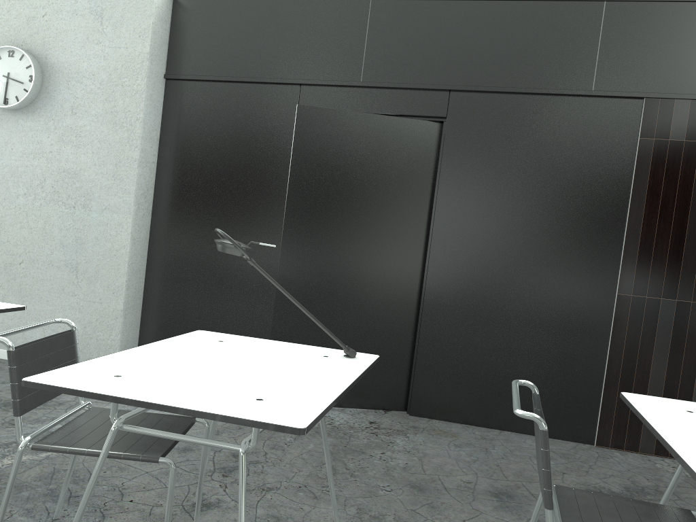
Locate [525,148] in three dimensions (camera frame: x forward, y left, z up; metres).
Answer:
(3.52, -1.03, 0.66)

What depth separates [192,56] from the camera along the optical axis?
157 inches

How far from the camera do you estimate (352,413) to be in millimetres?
3641

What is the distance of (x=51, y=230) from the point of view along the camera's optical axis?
399 cm

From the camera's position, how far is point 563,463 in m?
3.14

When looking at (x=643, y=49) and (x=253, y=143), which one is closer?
(x=643, y=49)

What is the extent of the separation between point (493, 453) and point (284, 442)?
1099mm

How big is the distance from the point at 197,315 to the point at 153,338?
365 millimetres

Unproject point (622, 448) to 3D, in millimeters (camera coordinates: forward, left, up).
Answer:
(3430, -1565, -1066)

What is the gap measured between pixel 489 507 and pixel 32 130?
362cm

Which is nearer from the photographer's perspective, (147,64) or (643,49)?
(643,49)

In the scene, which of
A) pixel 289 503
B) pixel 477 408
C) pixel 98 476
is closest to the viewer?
pixel 98 476

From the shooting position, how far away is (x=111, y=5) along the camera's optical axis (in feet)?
12.8

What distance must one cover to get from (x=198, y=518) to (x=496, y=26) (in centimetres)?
305

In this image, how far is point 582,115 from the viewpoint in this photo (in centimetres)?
345

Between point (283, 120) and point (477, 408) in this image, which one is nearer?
point (477, 408)

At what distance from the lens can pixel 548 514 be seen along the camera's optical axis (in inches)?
54.9

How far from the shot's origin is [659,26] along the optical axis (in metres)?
3.35

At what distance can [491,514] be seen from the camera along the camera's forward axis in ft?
8.07

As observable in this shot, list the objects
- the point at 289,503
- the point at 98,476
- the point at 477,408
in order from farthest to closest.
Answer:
the point at 477,408 > the point at 289,503 > the point at 98,476

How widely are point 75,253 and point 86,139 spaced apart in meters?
0.75

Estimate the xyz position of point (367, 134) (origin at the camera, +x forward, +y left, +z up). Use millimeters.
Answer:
(3642, -117, 766)

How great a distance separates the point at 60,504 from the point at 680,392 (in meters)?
3.11
